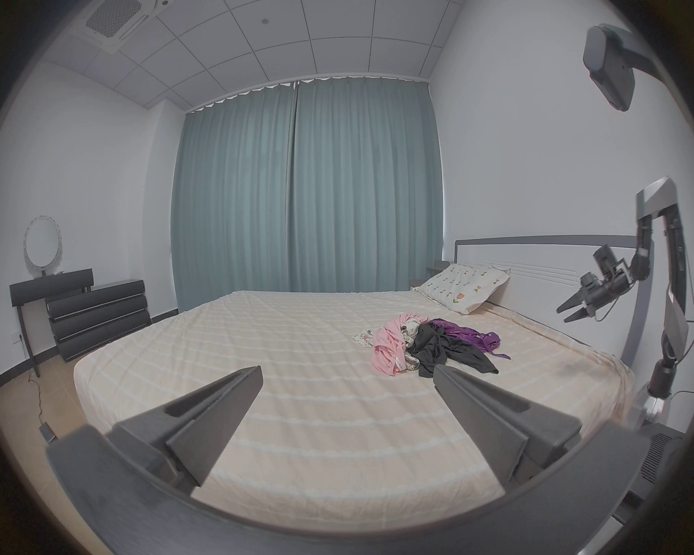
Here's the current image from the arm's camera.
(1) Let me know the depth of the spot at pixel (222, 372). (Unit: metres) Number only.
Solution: 0.480
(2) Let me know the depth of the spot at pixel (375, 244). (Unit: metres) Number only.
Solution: 1.885
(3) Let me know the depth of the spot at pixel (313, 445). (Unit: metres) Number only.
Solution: 0.283
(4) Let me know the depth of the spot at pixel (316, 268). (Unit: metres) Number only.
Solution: 1.933
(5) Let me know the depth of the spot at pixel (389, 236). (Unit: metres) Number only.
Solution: 1.872
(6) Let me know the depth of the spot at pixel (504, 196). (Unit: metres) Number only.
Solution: 0.915
